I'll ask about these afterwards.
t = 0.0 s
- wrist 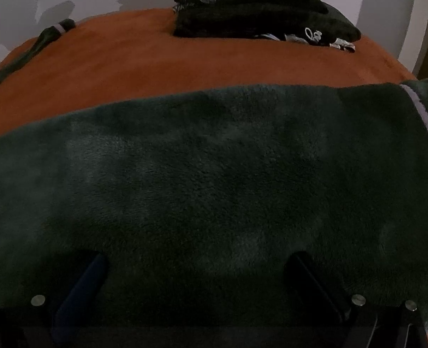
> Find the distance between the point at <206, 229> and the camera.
The estimated depth of the point at <206, 229> from the camera is 0.115 m.
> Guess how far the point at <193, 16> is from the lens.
Looking through the camera, the point at <193, 16> is about 0.316 m away.
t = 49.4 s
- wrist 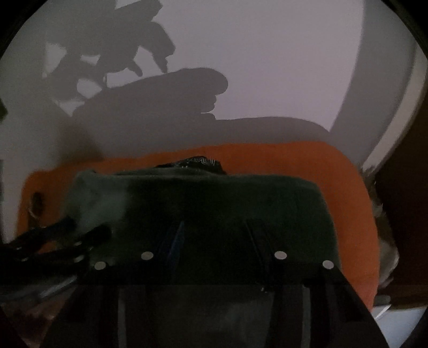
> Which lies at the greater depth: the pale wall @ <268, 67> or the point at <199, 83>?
Checking the pale wall @ <268, 67> against the point at <199, 83>, the farther from the camera turns out to be the point at <199, 83>.
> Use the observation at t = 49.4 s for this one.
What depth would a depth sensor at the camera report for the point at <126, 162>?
The depth of the point at <126, 162> is 0.425 m.
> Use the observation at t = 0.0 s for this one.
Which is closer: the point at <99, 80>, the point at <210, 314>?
Between the point at <99, 80> and the point at <210, 314>, the one that comes first in depth is the point at <210, 314>.
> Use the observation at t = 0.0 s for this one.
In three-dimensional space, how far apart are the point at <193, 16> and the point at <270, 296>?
The 3D distance between the point at <193, 16> and the point at <270, 296> comes to 0.415 m.
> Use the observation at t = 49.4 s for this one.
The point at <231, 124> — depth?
The photo places the point at <231, 124> at a depth of 0.443 m.
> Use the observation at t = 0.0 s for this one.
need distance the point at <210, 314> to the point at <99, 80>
The segment joining the point at <210, 314> and the point at <99, 80> has a length of 0.287 m.
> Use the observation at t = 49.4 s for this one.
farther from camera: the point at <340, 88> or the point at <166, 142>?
Checking the point at <340, 88> against the point at <166, 142>, the farther from the camera turns out to be the point at <166, 142>.
